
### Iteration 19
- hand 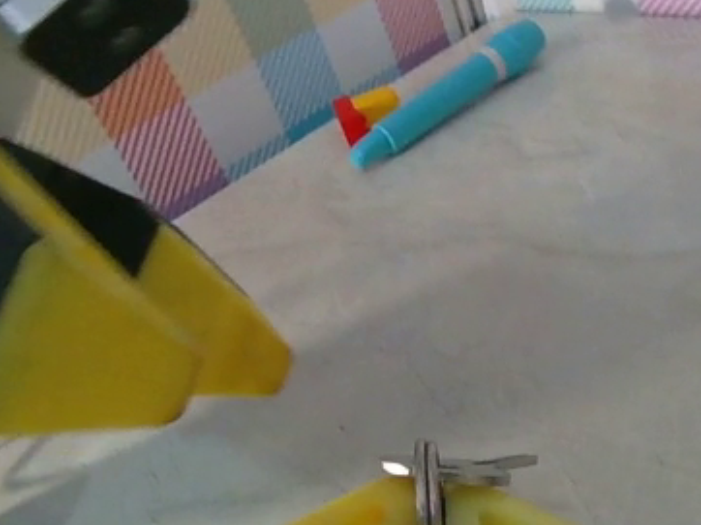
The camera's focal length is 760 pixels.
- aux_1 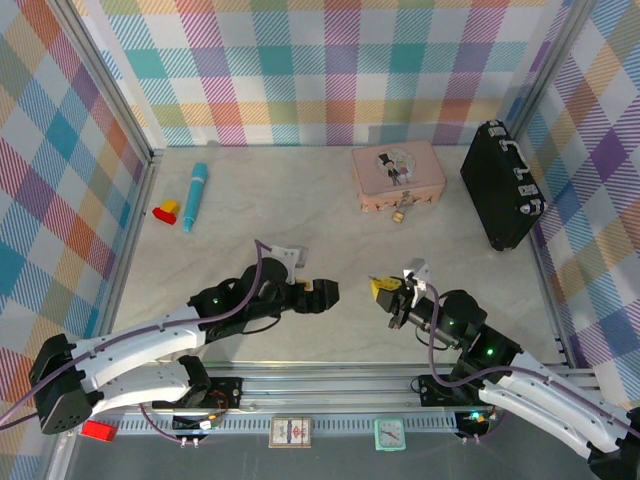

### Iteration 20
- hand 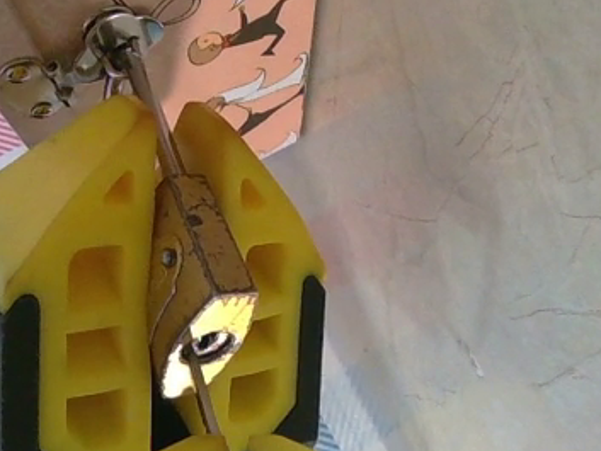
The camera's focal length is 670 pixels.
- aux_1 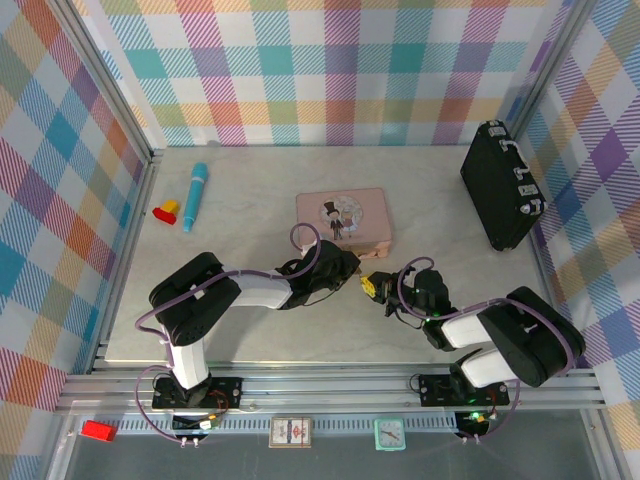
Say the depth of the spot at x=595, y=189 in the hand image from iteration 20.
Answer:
11.9 cm
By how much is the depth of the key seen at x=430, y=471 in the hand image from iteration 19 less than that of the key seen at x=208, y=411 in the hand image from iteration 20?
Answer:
2.7 cm
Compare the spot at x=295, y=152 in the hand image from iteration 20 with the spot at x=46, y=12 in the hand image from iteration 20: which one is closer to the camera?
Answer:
The spot at x=46, y=12 in the hand image from iteration 20
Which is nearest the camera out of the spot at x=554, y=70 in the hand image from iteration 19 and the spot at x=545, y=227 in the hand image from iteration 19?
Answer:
The spot at x=545, y=227 in the hand image from iteration 19
